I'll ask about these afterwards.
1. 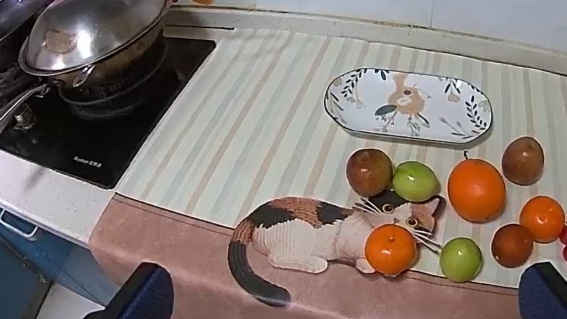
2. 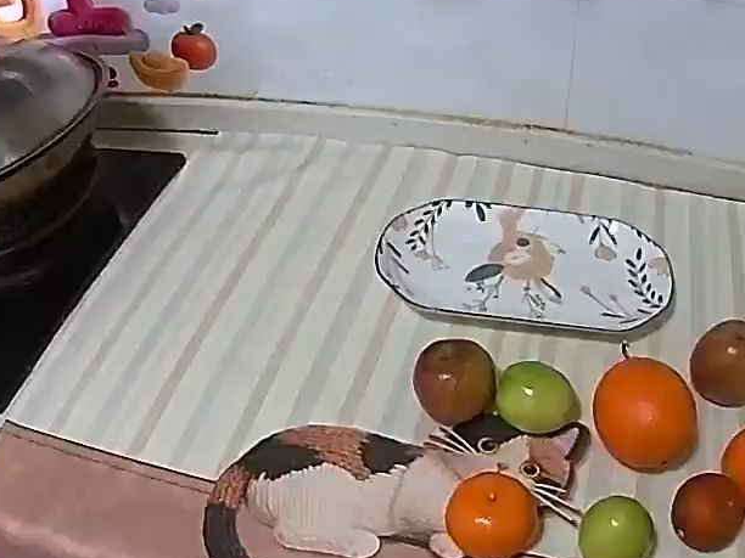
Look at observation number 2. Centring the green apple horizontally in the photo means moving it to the left.
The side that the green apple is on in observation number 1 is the right.
